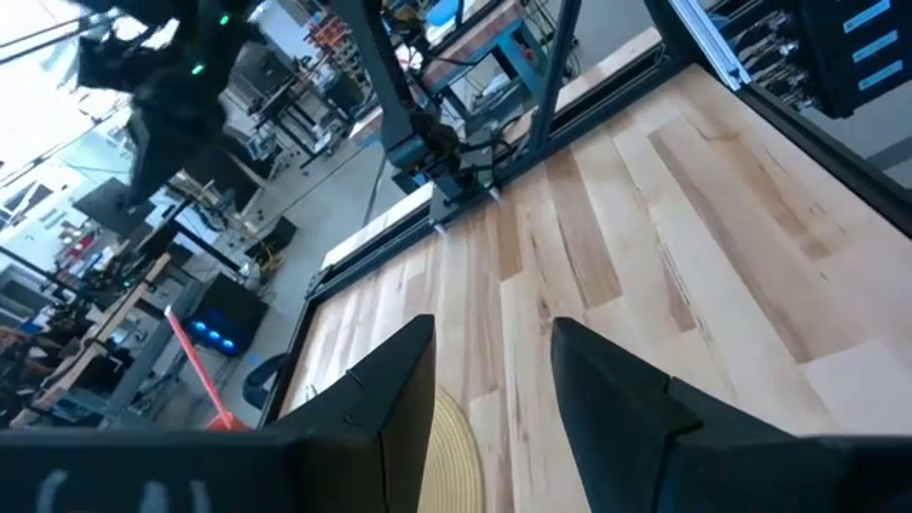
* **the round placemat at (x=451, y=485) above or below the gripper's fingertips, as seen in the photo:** Below.
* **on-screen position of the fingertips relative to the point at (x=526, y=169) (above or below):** Below.
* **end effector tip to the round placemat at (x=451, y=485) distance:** 35.7 centimeters.
